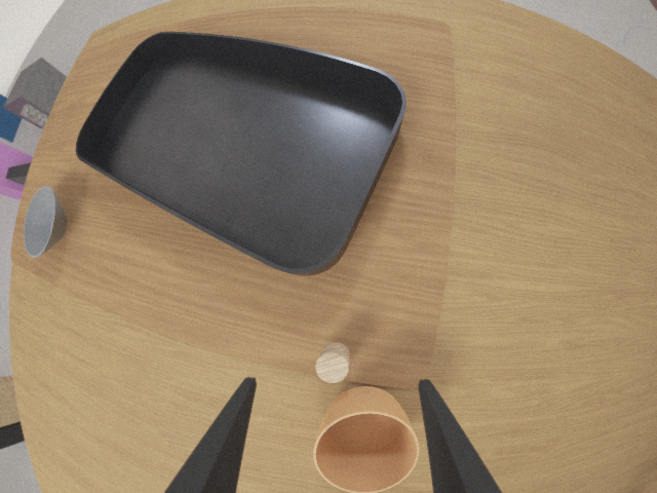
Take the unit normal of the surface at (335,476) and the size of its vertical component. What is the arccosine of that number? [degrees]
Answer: around 89 deg
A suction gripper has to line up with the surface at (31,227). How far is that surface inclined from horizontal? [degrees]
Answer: around 60 deg
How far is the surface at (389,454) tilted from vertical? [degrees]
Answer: around 4 deg
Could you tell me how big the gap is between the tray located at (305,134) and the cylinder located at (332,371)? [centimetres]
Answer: around 6 centimetres
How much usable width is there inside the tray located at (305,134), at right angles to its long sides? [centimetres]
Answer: around 18 centimetres
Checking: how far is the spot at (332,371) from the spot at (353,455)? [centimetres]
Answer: around 10 centimetres
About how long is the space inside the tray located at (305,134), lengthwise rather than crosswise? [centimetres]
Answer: around 34 centimetres
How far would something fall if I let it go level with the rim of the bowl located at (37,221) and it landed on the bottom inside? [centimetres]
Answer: around 4 centimetres
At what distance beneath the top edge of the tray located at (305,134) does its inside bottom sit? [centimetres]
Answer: around 4 centimetres
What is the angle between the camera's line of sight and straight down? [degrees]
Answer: around 9 deg
